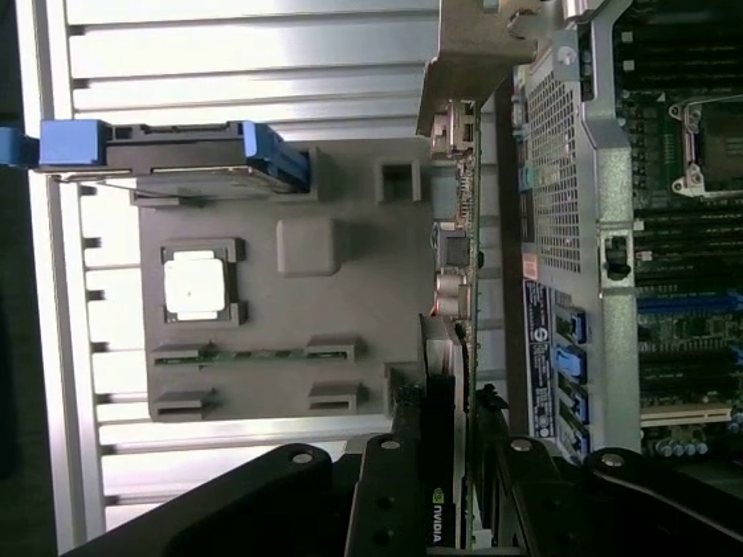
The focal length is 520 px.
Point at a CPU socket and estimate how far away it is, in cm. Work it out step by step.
Position in the image: (739, 143)
Edges: (736, 96), (740, 196)
Size in the image = sqrt((740 - 736)**2 + (196 - 96)**2) = 100 px
True size ~ 7.4 cm
Depth = focal length * true size / size in the image = 520 * 7.4 / 100 = 38.5 cm
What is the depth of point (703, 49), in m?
0.381
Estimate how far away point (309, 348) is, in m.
0.371
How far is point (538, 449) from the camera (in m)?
0.106
